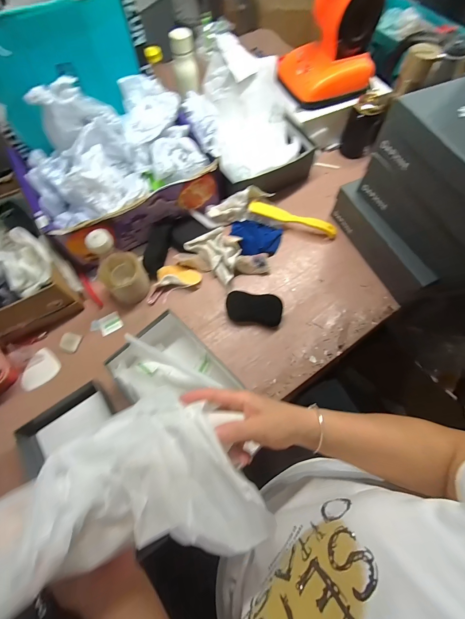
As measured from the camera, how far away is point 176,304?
636 millimetres

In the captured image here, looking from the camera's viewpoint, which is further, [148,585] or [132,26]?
[132,26]

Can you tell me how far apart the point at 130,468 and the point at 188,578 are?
30.0 cm

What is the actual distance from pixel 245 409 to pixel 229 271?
0.38 metres

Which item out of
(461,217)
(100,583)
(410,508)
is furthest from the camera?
(461,217)

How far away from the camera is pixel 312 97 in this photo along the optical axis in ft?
2.37

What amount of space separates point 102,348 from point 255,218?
1.597ft

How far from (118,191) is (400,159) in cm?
57.5

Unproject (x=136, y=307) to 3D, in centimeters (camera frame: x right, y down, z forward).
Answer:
(-22.2, -0.4, 63.0)

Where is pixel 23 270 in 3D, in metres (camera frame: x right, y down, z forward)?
(-0.416, -0.077, 0.543)

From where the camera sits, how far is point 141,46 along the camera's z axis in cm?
61.2

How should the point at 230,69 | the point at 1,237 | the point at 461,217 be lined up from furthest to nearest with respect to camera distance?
the point at 230,69 → the point at 1,237 → the point at 461,217

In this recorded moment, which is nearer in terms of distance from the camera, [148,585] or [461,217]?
[148,585]

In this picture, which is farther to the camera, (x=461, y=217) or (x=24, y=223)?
(x=24, y=223)

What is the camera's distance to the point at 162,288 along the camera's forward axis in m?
0.64

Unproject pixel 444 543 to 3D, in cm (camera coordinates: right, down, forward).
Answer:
(15.0, 16.6, 19.4)

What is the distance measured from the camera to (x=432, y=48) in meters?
0.62

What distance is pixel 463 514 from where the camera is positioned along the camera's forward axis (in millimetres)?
205

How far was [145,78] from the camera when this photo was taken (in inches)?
24.58

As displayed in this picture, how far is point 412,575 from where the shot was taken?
0.19 m

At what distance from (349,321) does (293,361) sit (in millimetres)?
160

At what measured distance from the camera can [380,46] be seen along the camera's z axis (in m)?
0.85

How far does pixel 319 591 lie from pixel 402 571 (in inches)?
2.93
